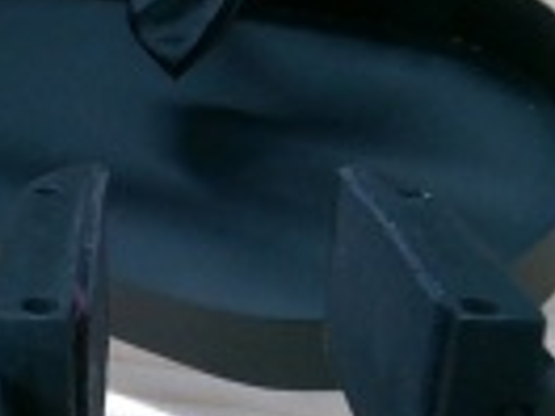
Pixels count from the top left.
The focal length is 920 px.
**Question:** Given point x=136, y=287 and point x=250, y=123, return the one closer to the camera.
A: point x=136, y=287
B: point x=250, y=123
**Answer:** A: point x=136, y=287

**Question:** Which is farther out, point x=426, y=287 or point x=124, y=376?
A: point x=124, y=376
B: point x=426, y=287
**Answer:** A: point x=124, y=376

**Question:** Which has the larger depth value, point x=86, y=216 or point x=334, y=161?
A: point x=86, y=216
B: point x=334, y=161
**Answer:** B: point x=334, y=161

**Question:** I'd like the distance from the camera to point x=313, y=203.
A: 0.273 metres
B: 0.501 metres
**Answer:** A: 0.273 metres

**Question:** Distance of point x=313, y=203 relative to point x=334, y=161? (in meters)
**Answer:** 0.018 metres

